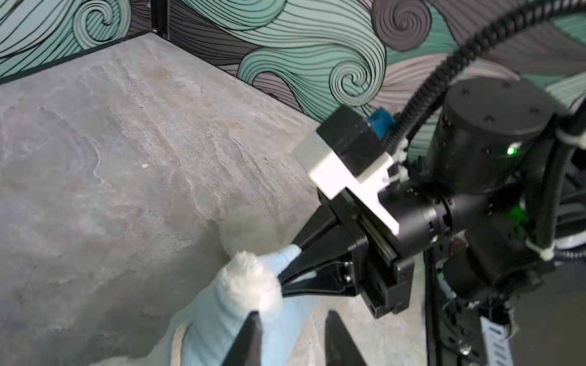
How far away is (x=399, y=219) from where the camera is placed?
0.207m

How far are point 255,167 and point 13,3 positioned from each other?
0.448 m

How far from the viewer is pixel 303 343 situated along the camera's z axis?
12.34 inches

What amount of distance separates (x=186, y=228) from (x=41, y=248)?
0.146 m

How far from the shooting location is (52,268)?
27.9cm

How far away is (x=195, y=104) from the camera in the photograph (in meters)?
0.508

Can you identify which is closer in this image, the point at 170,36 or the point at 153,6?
the point at 153,6

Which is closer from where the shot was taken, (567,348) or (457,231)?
(457,231)

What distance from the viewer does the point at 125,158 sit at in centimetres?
38.7

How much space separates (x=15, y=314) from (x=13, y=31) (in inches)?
16.94

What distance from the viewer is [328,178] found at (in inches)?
6.29

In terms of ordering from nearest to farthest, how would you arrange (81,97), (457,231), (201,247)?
(457,231)
(201,247)
(81,97)

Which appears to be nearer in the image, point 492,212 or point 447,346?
point 492,212

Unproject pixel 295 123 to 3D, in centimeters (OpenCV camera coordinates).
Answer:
(0.5, -12.2, 57.5)

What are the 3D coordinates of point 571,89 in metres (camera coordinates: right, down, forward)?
(0.523, -0.166, 0.494)

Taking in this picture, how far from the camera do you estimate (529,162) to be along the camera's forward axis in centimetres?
17.7

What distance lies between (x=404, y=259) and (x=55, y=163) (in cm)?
42.9

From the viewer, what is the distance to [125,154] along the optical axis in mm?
390

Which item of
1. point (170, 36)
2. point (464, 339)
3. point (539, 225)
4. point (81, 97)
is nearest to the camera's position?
point (539, 225)

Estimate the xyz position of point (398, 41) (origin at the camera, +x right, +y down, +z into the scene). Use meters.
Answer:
(0.217, -0.274, 0.537)

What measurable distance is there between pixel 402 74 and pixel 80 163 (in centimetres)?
60.2

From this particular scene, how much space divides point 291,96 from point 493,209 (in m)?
0.537

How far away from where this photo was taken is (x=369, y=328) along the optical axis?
1.152 ft
